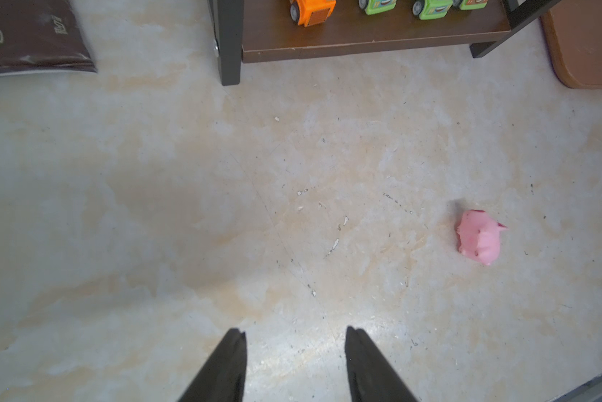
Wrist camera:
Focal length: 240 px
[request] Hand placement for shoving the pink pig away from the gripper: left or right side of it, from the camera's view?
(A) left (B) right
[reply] (A) left
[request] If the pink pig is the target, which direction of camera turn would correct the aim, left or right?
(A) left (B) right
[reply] (B) right
